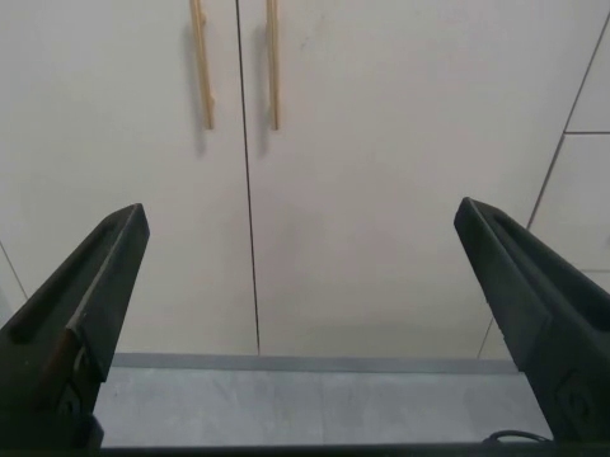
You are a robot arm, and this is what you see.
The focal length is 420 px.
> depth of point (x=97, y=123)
~49 centimetres
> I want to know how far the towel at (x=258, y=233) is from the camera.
towel not found
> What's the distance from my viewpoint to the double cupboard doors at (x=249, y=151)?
~51 centimetres
